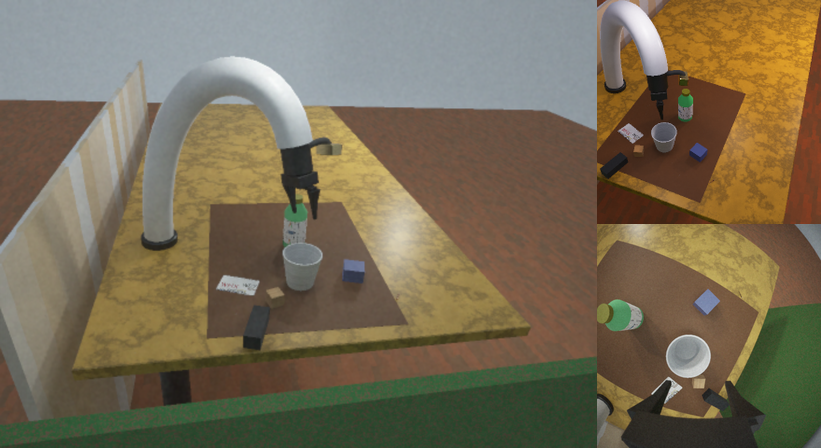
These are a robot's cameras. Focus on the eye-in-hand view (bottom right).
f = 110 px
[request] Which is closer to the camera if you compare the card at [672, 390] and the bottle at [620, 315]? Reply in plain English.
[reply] The card at [672, 390] and the bottle at [620, 315] differ in depth, and the closer of them is the bottle.
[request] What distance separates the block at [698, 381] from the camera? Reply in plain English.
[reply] The block at [698, 381] lies at roughly 28.0 cm from the camera.
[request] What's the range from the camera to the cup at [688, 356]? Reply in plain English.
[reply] The cup at [688, 356] is at a depth of 29.3 cm.
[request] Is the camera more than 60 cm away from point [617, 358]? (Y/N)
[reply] N
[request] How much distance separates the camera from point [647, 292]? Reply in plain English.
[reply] From the lens, point [647, 292] is about 25.0 cm away.
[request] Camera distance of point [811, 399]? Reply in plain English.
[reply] The estimated depth of point [811, 399] from the camera is 27.5 cm.
